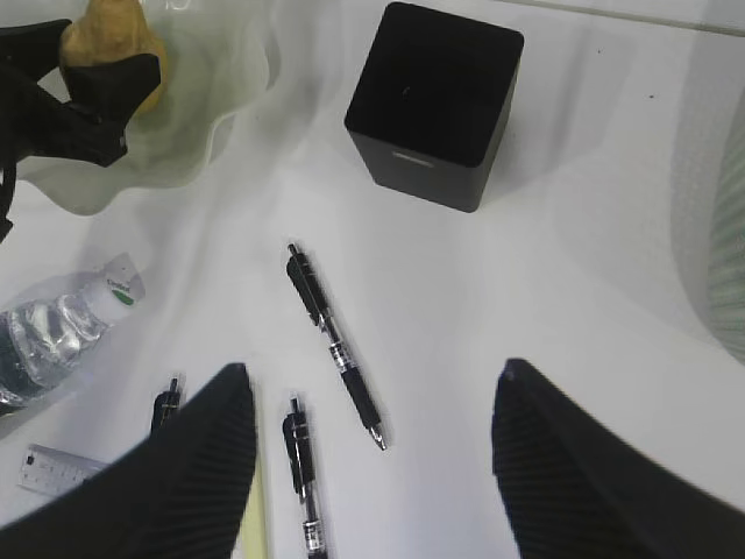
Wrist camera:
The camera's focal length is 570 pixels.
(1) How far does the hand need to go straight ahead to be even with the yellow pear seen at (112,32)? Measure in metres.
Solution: About 0.273 metres, forward only.
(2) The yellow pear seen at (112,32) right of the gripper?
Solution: no
